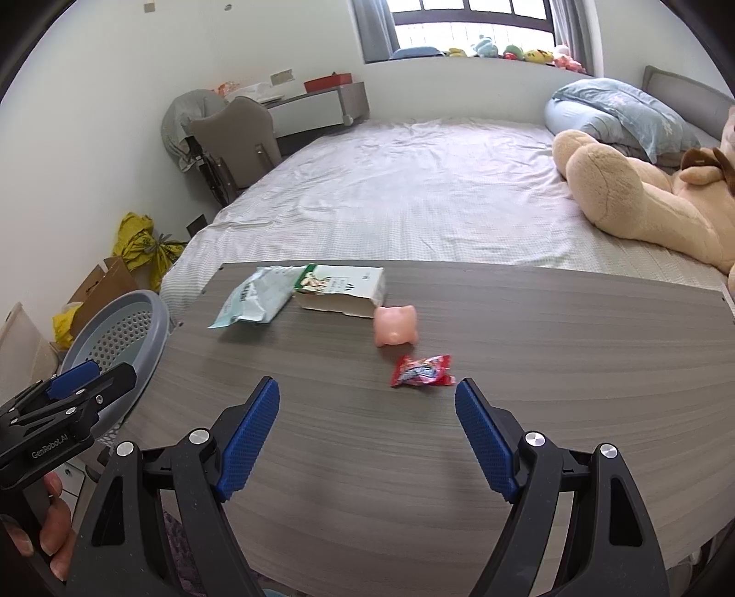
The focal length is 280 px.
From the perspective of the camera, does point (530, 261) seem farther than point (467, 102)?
No

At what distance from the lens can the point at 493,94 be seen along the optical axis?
1.128 meters

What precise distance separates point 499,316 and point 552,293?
0.222ft

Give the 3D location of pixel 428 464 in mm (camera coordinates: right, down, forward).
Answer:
(39, 101, 157)

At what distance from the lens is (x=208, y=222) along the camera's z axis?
159.0cm

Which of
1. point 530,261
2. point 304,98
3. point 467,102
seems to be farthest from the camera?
point 467,102

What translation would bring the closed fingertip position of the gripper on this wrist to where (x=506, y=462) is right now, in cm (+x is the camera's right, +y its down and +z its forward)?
(3.9, 0.8, -6.4)

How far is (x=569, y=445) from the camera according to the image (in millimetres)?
139

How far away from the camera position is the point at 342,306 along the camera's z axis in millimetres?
254

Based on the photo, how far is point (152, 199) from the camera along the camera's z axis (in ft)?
3.754

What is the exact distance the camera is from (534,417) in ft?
0.527

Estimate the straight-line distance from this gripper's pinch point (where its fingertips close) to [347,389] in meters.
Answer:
0.084

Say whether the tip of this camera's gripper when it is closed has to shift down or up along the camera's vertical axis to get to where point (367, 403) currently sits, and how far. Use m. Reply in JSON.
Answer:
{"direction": "down", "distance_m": 0.033}

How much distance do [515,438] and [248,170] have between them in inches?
58.37

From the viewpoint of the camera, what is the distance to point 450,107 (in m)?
1.270

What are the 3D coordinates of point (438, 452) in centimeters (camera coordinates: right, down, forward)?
(4.6, 9.4, 16.2)

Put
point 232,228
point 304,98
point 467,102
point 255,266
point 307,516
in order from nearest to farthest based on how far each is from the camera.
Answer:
point 307,516 → point 255,266 → point 232,228 → point 304,98 → point 467,102

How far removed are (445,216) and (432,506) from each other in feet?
1.648

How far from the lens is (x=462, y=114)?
127.7 centimetres

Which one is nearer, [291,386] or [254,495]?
[254,495]

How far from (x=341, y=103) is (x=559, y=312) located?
52.13 inches

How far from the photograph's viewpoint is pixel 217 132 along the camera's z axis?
999 millimetres

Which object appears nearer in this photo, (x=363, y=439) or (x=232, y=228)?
(x=363, y=439)

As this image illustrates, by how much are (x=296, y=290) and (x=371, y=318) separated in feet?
0.246

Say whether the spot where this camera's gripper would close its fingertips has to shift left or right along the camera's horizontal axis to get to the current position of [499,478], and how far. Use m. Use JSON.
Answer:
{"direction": "right", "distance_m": 0.038}

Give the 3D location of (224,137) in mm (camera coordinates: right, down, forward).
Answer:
(-680, -805, 1032)

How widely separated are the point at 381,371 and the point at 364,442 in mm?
57
